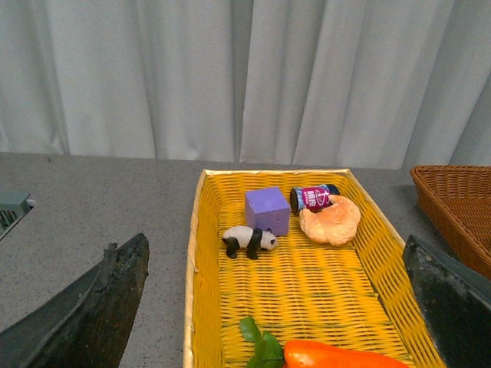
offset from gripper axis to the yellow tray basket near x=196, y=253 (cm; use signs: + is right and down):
[-7.0, 19.4]
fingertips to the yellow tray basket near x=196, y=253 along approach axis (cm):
21.2
